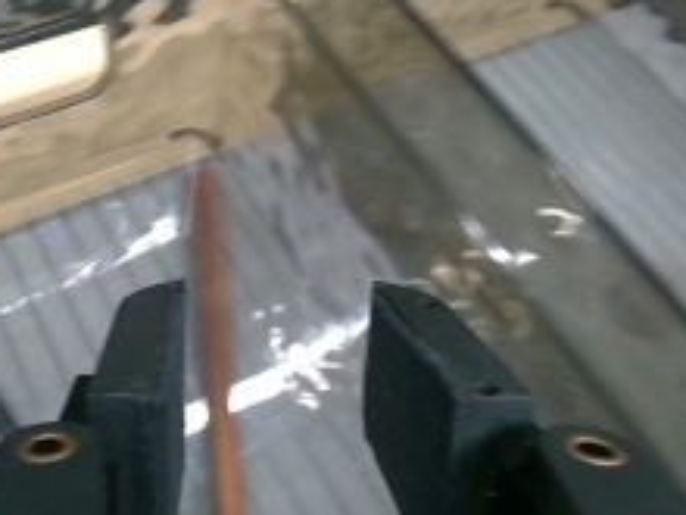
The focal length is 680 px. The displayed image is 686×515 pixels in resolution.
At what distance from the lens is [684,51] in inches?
12.02

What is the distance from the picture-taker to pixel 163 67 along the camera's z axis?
203mm

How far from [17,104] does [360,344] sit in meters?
0.122

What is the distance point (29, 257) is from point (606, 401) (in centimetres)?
15.9

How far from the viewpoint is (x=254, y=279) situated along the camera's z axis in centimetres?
21.1

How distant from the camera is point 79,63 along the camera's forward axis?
0.184 metres

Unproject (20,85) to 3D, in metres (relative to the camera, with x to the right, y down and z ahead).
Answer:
(-0.089, -0.048, 0.178)

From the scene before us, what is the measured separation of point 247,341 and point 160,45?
91 mm

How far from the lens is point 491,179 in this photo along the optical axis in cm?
17.2

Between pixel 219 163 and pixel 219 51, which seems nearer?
pixel 219 51

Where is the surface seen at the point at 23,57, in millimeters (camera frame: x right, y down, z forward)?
(-85, -54, 172)

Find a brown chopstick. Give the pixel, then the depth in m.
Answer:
(219, 391), 0.190 m

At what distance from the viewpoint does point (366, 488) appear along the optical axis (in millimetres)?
186

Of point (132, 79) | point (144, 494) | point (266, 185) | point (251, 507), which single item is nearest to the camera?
point (144, 494)

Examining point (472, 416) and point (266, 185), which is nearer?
point (472, 416)

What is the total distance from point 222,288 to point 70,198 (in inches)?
2.31

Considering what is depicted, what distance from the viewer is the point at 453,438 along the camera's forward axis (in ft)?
0.251

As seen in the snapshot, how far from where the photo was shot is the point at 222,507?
173 millimetres
